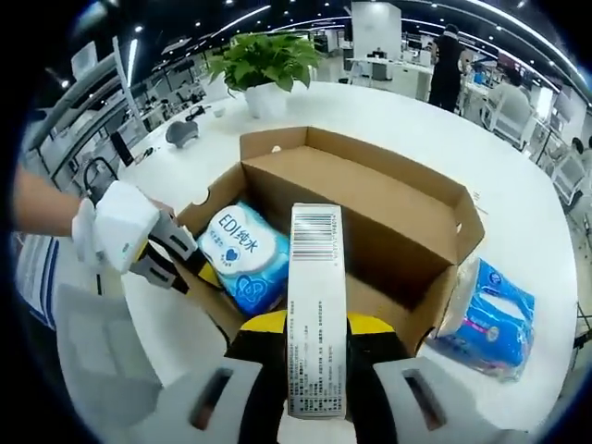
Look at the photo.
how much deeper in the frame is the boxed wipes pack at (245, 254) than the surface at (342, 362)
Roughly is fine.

122 millimetres

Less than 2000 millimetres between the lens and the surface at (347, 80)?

no

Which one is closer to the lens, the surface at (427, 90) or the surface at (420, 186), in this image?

the surface at (420, 186)

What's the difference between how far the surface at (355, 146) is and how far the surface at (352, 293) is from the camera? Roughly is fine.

80 millimetres

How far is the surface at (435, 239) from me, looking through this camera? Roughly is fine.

161 millimetres

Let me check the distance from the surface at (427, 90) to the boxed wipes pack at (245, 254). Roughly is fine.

3284 millimetres

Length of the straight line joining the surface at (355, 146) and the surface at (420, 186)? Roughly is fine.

123 millimetres

